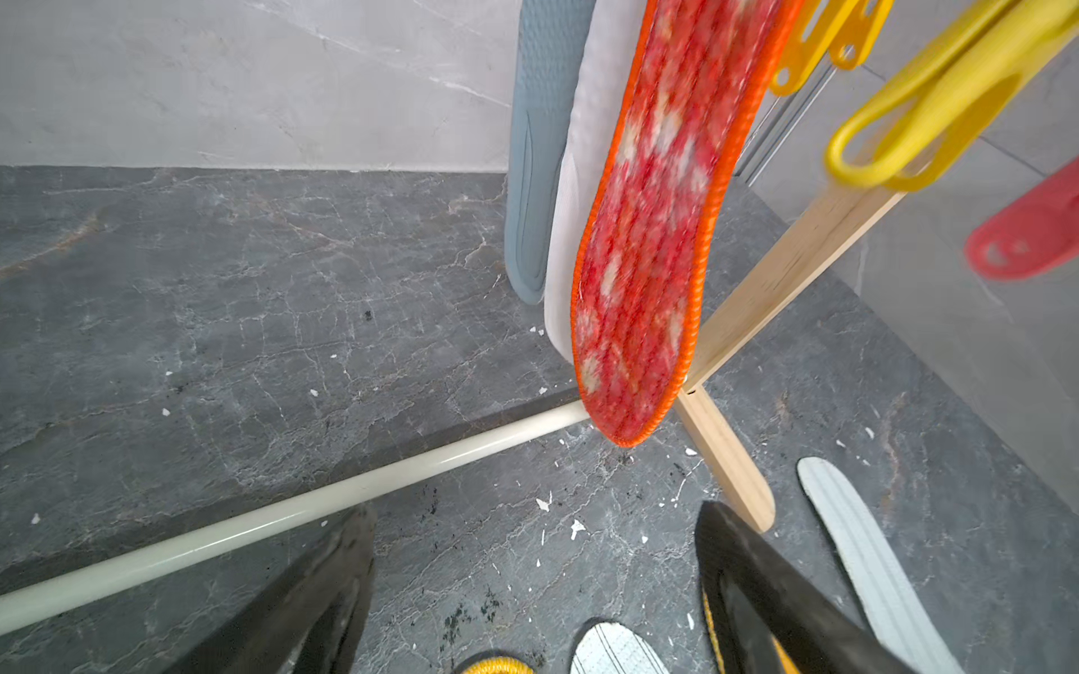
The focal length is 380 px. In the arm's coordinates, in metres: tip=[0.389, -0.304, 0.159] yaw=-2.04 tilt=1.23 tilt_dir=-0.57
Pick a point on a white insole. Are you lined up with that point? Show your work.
White insole: pixel (569, 233)
Spot straight below the gripper: (468, 617)
Gap right in the picture: about 0.021 m
Gap up in the picture: about 0.144 m
Picture right, in the arm's axes = (cos(yaw), sin(yaw)) = (cos(-2.04), sin(-2.04)) = (-0.452, -0.892)
Picture up, in the arm's axes = (-sin(yaw), cos(yaw)) = (0.892, -0.452)
Move = gap right * picture right + gap up * picture up = 0.021 * (-0.452, -0.892) + 0.144 * (0.892, -0.452) = (0.119, -0.084) m
Target = tip + move = (0.389, -0.304) + (0.119, -0.084) = (0.508, -0.388) m
Distance to move = sqrt(0.119^2 + (-0.084)^2) = 0.146 m
Lined up (within 0.02 m)? 0.146 >= 0.02, so no
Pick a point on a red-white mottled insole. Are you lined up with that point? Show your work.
Red-white mottled insole: pixel (648, 233)
Spot straight below the gripper: (468, 617)
Gap right in the picture: about 0.044 m
Gap up in the picture: about 0.108 m
Picture right, in the arm's axes = (cos(yaw), sin(yaw)) = (cos(-2.04), sin(-2.04)) = (-0.452, -0.892)
Picture up, in the arm's axes = (-sin(yaw), cos(yaw)) = (0.892, -0.452)
Move = gap right * picture right + gap up * picture up = 0.044 * (-0.452, -0.892) + 0.108 * (0.892, -0.452) = (0.076, -0.088) m
Target = tip + move = (0.389, -0.304) + (0.076, -0.088) = (0.465, -0.392) m
Distance to move = sqrt(0.076^2 + (-0.088)^2) = 0.116 m
Lined up (within 0.02 m)? 0.116 >= 0.02, so no
